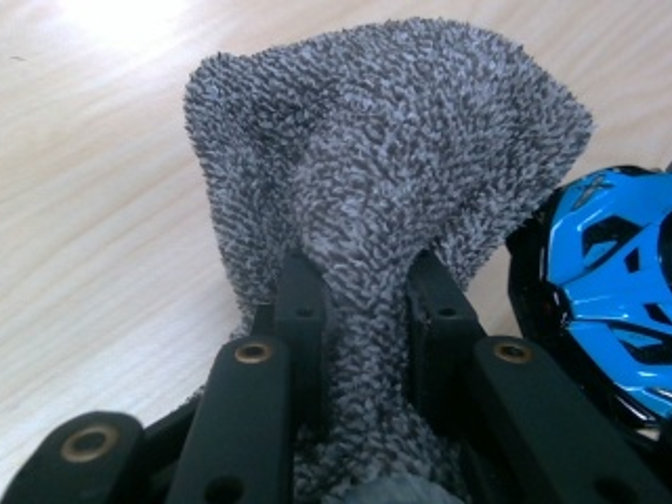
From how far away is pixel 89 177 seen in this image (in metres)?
0.197

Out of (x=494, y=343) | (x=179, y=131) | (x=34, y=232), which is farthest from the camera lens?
(x=179, y=131)

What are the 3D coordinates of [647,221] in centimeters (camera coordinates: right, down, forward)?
(8.1, -0.8, 12.3)

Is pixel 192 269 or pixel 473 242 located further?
pixel 192 269

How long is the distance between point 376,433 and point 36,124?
21.1 cm

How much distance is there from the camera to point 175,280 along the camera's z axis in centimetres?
18.8

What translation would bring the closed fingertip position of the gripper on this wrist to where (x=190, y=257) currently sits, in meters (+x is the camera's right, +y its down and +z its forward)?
(-0.066, -0.005, 0.078)

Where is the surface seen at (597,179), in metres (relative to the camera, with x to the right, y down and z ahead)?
(0.060, -0.017, 0.108)

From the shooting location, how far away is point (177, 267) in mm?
190

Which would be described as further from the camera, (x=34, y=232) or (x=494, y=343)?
(x=34, y=232)

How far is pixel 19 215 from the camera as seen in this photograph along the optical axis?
18.6cm

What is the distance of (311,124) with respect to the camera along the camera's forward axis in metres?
0.108

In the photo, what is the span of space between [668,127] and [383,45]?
24.8cm

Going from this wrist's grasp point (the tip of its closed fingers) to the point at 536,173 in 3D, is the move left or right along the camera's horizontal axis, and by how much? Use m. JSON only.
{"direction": "right", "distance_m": 0.043}

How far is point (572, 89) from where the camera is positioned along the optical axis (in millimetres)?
268

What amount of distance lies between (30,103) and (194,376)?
15.0 centimetres

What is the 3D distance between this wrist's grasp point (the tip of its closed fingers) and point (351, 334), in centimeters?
3.0

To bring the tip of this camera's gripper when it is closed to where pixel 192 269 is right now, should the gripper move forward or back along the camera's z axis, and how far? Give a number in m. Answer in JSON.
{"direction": "forward", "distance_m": 0.077}

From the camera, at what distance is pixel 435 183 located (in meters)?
0.098

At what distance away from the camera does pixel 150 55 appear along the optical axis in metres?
0.226

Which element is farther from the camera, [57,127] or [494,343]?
[57,127]

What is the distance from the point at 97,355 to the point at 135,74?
0.138 m

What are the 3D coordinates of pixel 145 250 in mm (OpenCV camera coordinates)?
(-81, 0, 190)

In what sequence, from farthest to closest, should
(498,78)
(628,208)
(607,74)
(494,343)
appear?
(607,74)
(628,208)
(498,78)
(494,343)

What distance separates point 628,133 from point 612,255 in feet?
0.604

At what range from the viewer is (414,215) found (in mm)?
96

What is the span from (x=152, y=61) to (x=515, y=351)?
22.3 cm
